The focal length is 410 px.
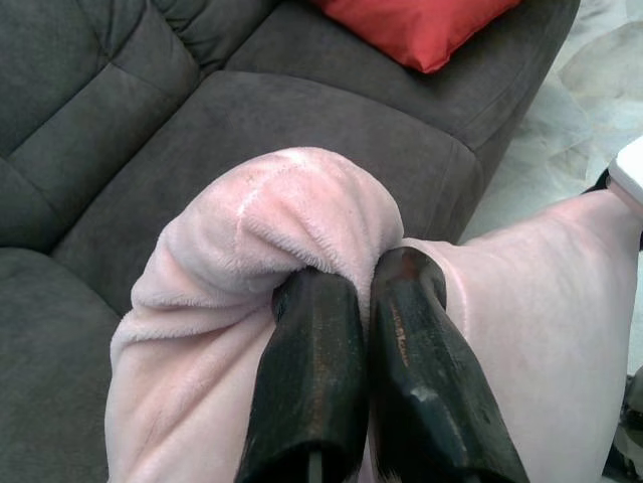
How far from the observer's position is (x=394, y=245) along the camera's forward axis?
0.10 meters

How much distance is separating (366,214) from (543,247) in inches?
6.60

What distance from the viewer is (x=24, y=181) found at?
580 millimetres

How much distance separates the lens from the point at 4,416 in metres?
0.35

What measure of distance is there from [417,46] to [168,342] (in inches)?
23.37

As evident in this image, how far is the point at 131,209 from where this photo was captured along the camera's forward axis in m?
0.61

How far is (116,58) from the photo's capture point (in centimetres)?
65.9

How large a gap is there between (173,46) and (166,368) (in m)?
0.77

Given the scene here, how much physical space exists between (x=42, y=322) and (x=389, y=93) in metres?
0.56

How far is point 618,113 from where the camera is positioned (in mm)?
1045

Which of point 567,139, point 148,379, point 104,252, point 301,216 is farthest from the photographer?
point 567,139

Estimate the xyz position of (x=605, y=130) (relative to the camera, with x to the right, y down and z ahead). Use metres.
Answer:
(0.713, -0.270, 1.027)

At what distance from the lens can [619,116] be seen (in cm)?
103.9

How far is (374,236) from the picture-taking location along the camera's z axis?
9.1 cm

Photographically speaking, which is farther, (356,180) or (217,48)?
(217,48)

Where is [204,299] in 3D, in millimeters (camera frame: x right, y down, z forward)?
(-30, 15, 100)

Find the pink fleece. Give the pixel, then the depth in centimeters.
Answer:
(271, 220), 8.3 centimeters

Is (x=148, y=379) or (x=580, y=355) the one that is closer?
(x=148, y=379)
